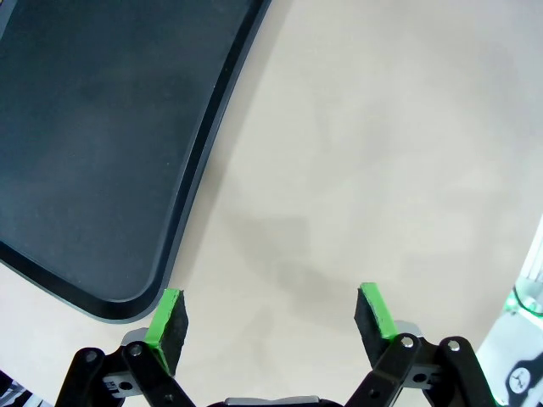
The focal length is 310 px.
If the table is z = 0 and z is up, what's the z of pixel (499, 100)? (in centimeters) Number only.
0.0

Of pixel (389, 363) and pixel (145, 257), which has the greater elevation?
pixel (389, 363)

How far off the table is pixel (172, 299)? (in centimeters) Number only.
9.3

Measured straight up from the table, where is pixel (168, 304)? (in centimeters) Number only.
9.6

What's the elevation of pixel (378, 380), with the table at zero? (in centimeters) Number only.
14.5

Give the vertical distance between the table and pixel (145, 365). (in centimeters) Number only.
13.5

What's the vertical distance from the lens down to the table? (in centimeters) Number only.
20.8

